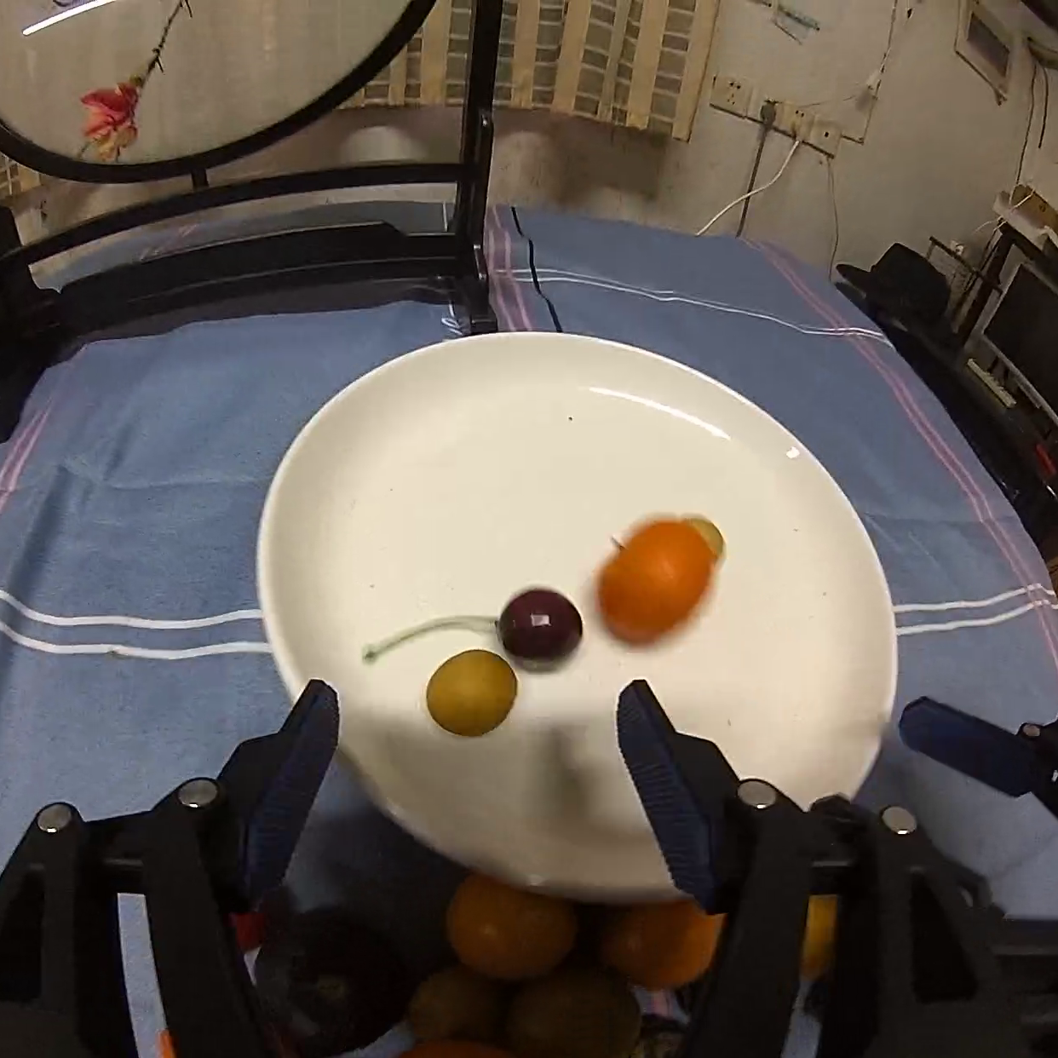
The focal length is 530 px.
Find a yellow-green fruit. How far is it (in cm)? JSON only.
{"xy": [472, 704], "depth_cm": 15.5}
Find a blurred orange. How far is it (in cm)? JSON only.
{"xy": [655, 580], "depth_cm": 16.0}
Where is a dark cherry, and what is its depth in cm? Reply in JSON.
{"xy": [540, 631], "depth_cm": 16.1}
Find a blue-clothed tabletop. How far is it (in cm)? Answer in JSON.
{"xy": [100, 527], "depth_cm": 20.0}
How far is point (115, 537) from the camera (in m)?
0.20
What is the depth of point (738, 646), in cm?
18.8
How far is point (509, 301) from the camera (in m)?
0.34
